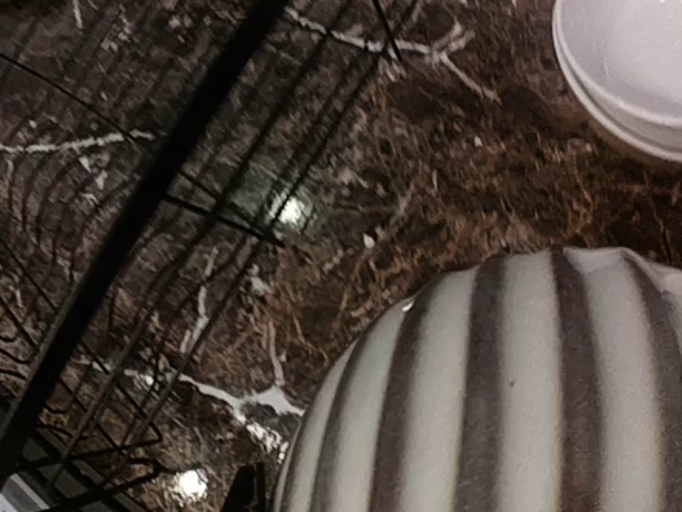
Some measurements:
Identify the one closer to the camera: the surface at <303, 275> or the surface at <17, 67>.
The surface at <303, 275>
From this vantage point, how far off is the surface at <568, 142>, in centimetres?
About 25.8 cm
Less than 20 cm from the camera: is that where the surface at <351, 34> is? True or false?
False
